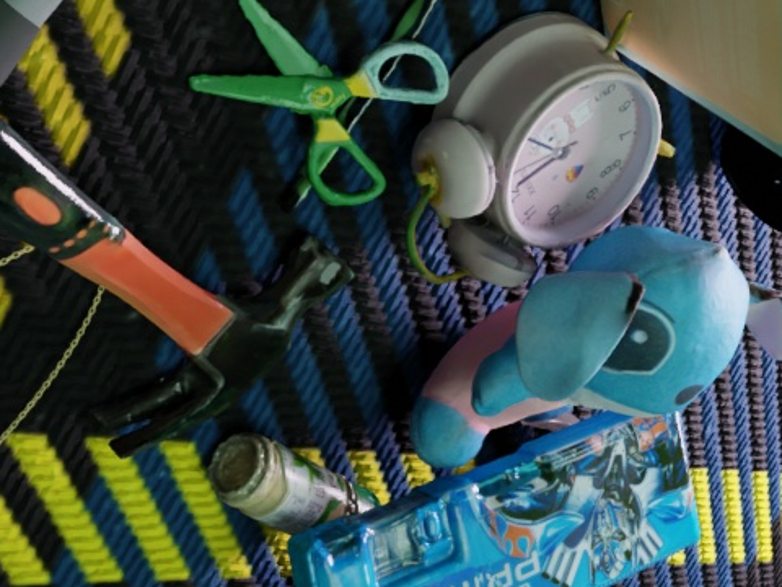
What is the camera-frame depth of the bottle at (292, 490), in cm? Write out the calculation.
Edges: (221, 441), (354, 514)
Actual size across the line of sight ≈ 7.9 cm
Size in the image = √((354 − 221)² + (514 − 441)²) = 152 px
Focal length ≈ 1490 px
Distance from the camera = focal length × actual size ÷ size in the image = 1490 × 7.9 ÷ 152 = 77.4 cm
